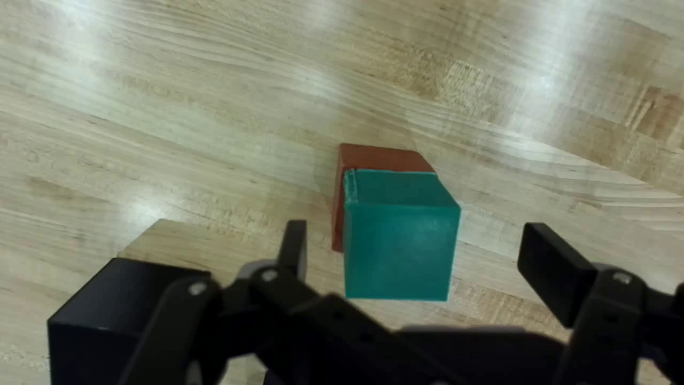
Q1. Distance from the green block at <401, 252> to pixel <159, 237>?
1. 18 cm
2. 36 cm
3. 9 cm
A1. 1. 18 cm

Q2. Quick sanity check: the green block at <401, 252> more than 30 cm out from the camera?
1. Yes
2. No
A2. 2. No

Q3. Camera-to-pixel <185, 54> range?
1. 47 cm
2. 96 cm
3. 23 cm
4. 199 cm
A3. 3. 23 cm

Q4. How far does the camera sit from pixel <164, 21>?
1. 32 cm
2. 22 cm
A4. 2. 22 cm

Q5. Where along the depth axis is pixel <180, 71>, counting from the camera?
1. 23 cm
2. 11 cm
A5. 1. 23 cm

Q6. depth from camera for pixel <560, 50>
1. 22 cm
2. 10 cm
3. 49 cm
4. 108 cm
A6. 1. 22 cm

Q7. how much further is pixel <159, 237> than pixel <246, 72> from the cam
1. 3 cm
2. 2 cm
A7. 1. 3 cm

